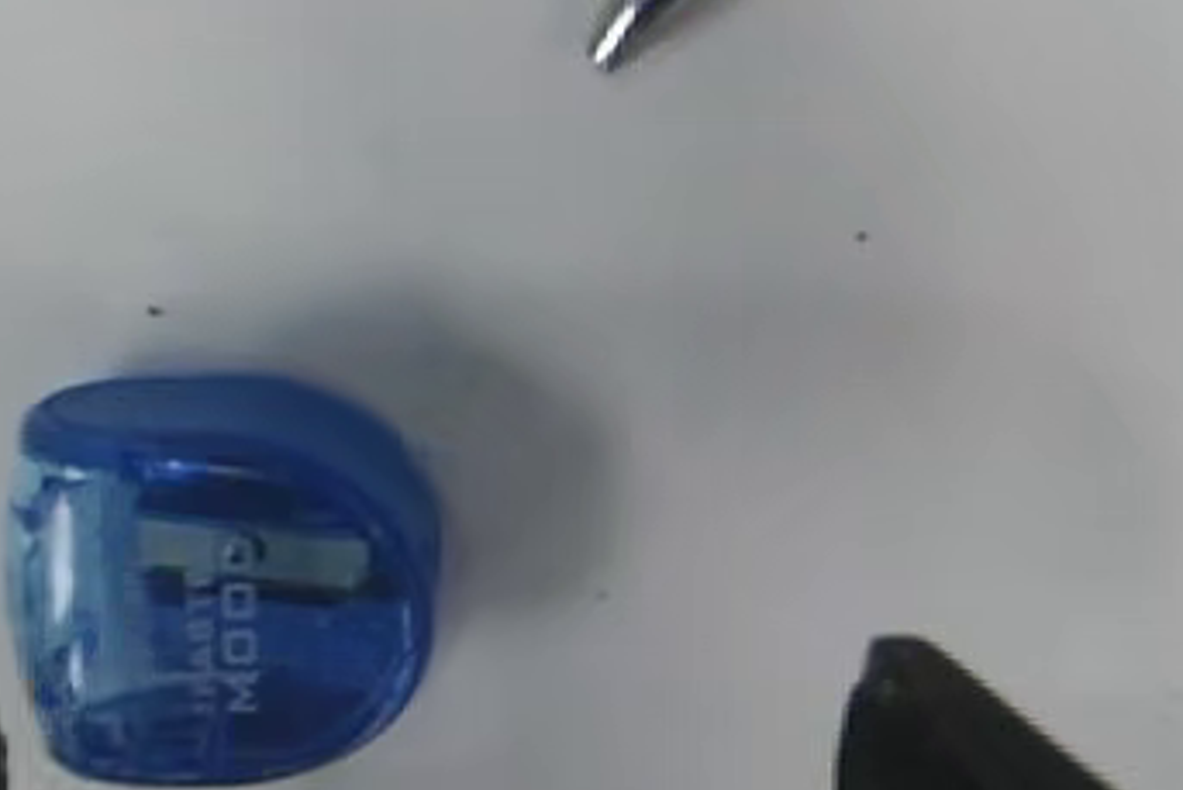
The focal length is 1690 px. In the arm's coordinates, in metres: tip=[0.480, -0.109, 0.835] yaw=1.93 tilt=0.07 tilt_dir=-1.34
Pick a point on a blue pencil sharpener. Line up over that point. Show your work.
Blue pencil sharpener: at (225, 539)
Spot straight below the gripper: (436, 404)
Offset right in the picture ≈ -0.018 m
Offset up in the picture ≈ -0.005 m
Picture right, in the arm's axes = (cos(yaw), sin(yaw)) = (cos(1.93), sin(1.93)) = (-0.352, 0.936)
Picture up, in the arm's axes = (-sin(yaw), cos(yaw)) = (-0.936, -0.352)
Move = offset right × picture right + offset up × picture up = -0.018 × (-0.352, 0.936) + (-0.005) × (-0.936, -0.352) = (0.011, -0.015) m
Goal = tip + move = (0.480, -0.109) + (0.011, -0.015) = (0.491, -0.124) m
Distance to move = √(0.011² + (-0.015)²) = 0.019 m
Lined up already (within 0.02 m)? 0.019 < 0.02, so yes
